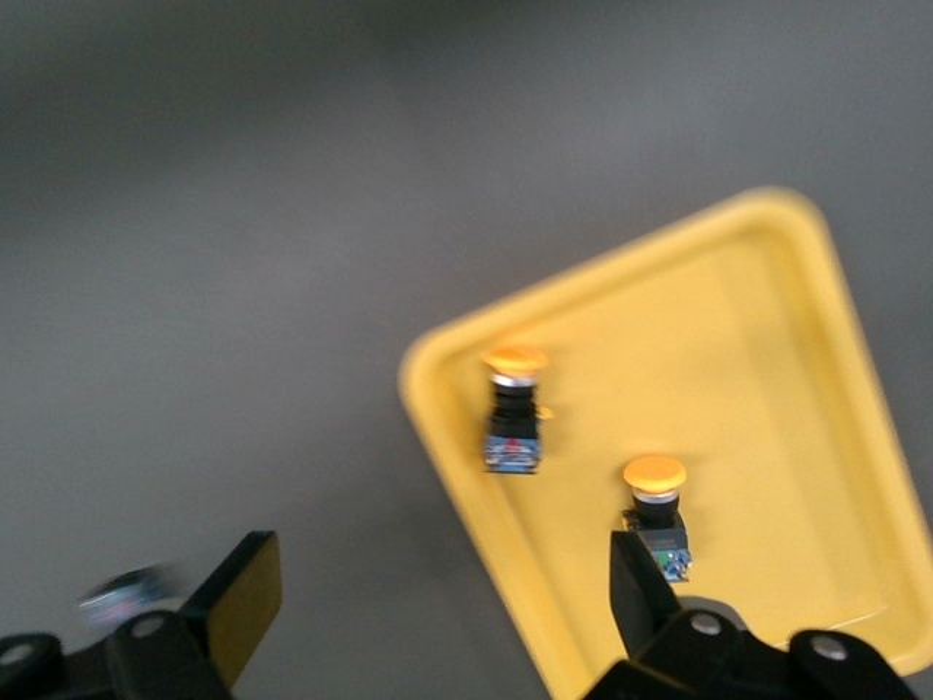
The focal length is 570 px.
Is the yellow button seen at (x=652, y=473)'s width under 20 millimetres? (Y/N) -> N
